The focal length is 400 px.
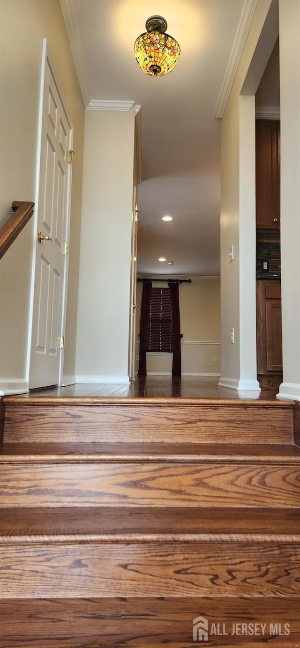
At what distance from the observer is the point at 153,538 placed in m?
1.10

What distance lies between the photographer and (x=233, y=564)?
1102 mm

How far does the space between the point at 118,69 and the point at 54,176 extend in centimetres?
135

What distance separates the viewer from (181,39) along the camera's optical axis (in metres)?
2.94

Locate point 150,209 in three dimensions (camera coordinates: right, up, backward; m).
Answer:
(0.00, 1.75, -6.09)

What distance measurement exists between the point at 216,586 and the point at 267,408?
2.49ft

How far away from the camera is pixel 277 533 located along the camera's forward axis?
3.69ft

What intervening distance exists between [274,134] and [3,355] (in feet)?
10.00

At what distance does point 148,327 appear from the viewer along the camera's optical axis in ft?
31.7

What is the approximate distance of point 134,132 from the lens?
3709 mm

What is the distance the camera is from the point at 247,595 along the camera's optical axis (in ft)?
3.51

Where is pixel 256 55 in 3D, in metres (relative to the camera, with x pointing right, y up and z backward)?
(0.71, 1.81, -2.67)

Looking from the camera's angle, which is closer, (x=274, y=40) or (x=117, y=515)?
(x=117, y=515)

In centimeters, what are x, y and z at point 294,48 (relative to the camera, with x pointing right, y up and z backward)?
(67, 127, -183)

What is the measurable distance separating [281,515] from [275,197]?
9.06ft

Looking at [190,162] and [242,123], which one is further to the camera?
[190,162]

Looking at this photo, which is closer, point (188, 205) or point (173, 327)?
point (188, 205)

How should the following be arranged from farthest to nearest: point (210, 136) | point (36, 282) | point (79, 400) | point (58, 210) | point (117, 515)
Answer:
point (210, 136) → point (58, 210) → point (36, 282) → point (79, 400) → point (117, 515)

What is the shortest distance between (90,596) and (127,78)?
3641mm

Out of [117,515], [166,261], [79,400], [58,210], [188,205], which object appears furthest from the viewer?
[166,261]

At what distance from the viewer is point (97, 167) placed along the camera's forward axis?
3.63m

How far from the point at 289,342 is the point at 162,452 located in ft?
2.57

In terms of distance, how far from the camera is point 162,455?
4.58 ft
